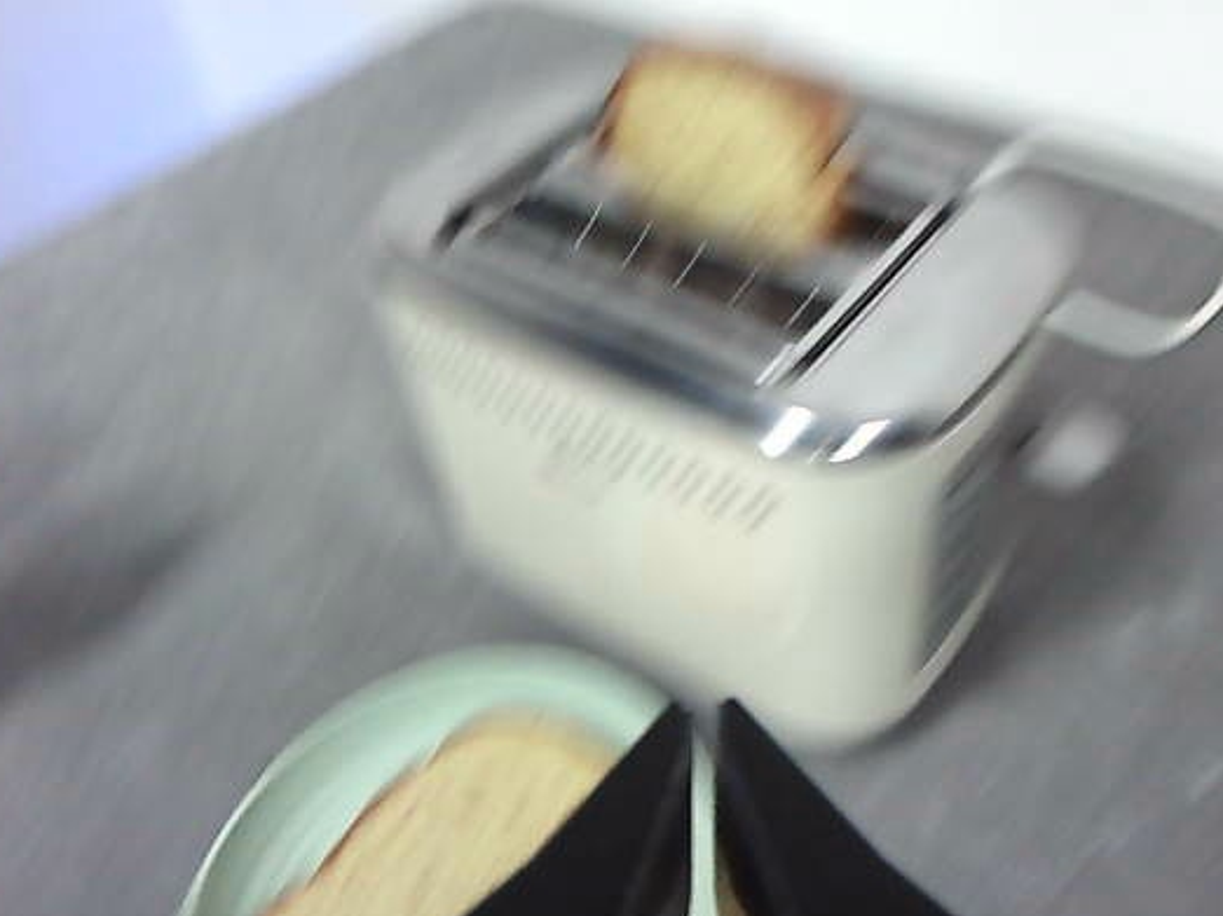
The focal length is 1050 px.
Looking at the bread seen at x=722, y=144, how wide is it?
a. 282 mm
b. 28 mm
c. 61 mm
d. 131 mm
c
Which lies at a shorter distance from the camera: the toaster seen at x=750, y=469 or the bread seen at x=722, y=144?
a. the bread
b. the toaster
b
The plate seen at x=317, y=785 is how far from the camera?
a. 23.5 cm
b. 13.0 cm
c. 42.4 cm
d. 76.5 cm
c
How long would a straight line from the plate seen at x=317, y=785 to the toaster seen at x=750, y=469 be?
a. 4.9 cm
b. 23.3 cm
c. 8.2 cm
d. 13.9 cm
b
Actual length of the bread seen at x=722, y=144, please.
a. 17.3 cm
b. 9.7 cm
b
